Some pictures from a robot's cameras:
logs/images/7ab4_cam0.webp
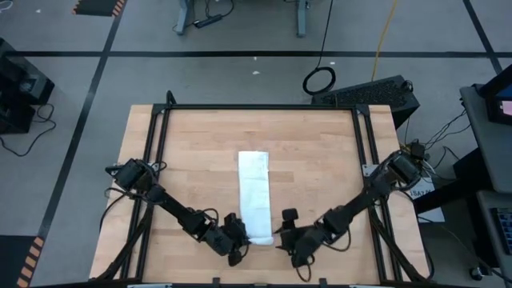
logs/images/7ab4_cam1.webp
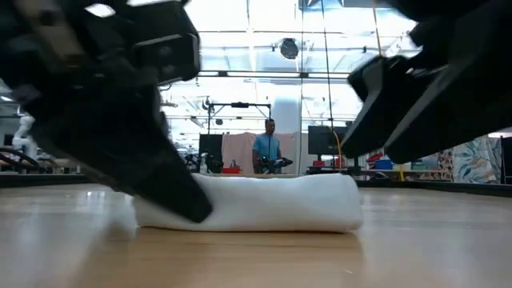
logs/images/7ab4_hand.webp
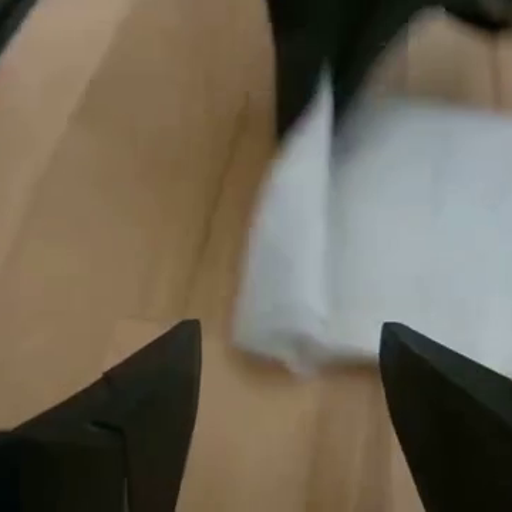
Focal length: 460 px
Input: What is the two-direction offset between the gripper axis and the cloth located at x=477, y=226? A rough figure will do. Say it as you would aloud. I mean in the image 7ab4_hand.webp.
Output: Right: seventy-seven millimetres, then up: four millimetres.
